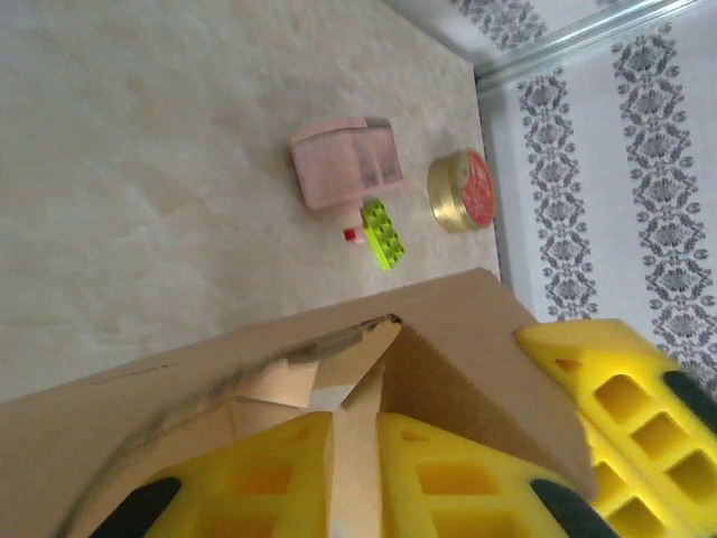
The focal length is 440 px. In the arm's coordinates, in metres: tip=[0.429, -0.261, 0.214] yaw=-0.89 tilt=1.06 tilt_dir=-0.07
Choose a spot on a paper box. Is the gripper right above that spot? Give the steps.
Paper box: pixel (471, 369)
Where the gripper would land: (47, 401)
Offset right in the picture ≈ 0.008 m
Offset up in the picture ≈ 0.013 m
Picture right, in the arm's axes = (cos(yaw), sin(yaw)) = (cos(-0.89), sin(-0.89)) = (0.629, -0.777)
Picture up, in the arm's axes = (-sin(yaw), cos(yaw)) = (0.777, 0.629)
Move = offset right · picture right + offset up · picture up = 0.008 · (0.629, -0.777) + 0.013 · (0.777, 0.629) = (0.015, 0.002) m
New position = tip + move = (0.429, -0.261) + (0.015, 0.002) = (0.444, -0.259) m
Length of the move = √(0.015² + 0.002²) = 0.015 m
Lined up (within 0.02 m)? 0.015 < 0.02, so yes
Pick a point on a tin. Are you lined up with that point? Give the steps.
Tin: pixel (461, 191)
Where the gripper would land: (47, 401)
Offset right in the picture ≈ 0.355 m
Offset up in the picture ≈ 0.219 m
Picture right, in the arm's axes = (cos(yaw), sin(yaw)) = (cos(-0.89), sin(-0.89)) = (0.629, -0.777)
Picture up, in the arm's axes = (-sin(yaw), cos(yaw)) = (0.777, 0.629)
Move = offset right · picture right + offset up · picture up = 0.355 · (0.629, -0.777) + 0.219 · (0.777, 0.629) = (0.393, -0.138) m
New position = tip + move = (0.429, -0.261) + (0.393, -0.138) = (0.822, -0.399) m
Length of the move = √(0.393² + (-0.138)²) = 0.417 m
Lined up (within 0.02 m)? 0.417 ≥ 0.02, so no
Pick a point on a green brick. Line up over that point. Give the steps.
Green brick: pixel (382, 234)
Where the gripper would land: (47, 401)
Offset right in the picture ≈ 0.251 m
Offset up in the picture ≈ 0.147 m
Picture right, in the arm's axes = (cos(yaw), sin(yaw)) = (cos(-0.89), sin(-0.89)) = (0.629, -0.777)
Picture up, in the arm's axes = (-sin(yaw), cos(yaw)) = (0.777, 0.629)
Move = offset right · picture right + offset up · picture up = 0.251 · (0.629, -0.777) + 0.147 · (0.777, 0.629) = (0.272, -0.103) m
New position = tip + move = (0.429, -0.261) + (0.272, -0.103) = (0.701, -0.364) m
Length of the move = √(0.272² + (-0.103)²) = 0.291 m
Already lined up (within 0.02 m)? 0.291 ≥ 0.02, so no
